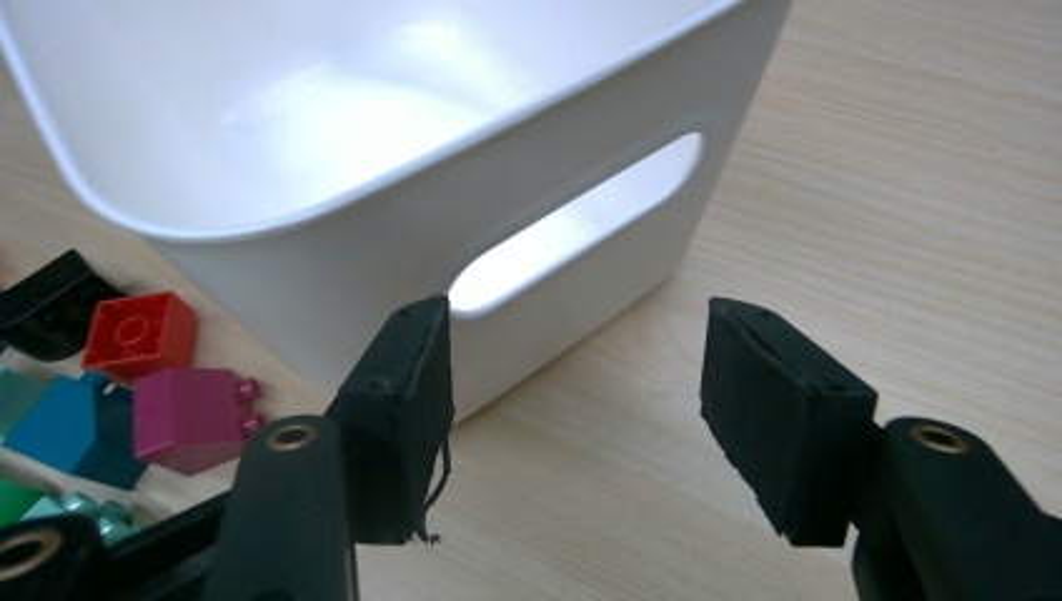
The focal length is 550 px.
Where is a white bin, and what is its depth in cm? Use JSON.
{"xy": [364, 156], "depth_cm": 28.6}
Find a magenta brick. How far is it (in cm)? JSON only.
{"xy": [196, 419], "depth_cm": 19.8}
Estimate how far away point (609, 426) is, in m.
0.217
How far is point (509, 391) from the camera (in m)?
0.226
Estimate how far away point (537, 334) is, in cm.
18.7
